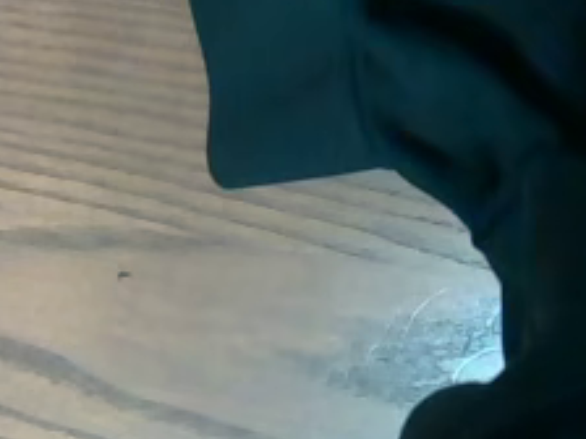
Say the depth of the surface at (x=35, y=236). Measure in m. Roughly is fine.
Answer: 0.33 metres
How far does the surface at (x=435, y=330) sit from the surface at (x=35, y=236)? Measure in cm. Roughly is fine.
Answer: 15 centimetres
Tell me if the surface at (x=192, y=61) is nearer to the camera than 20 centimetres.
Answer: Nope
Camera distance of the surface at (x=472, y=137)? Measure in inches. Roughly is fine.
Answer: 10 inches
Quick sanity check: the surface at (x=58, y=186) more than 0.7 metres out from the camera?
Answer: Nope
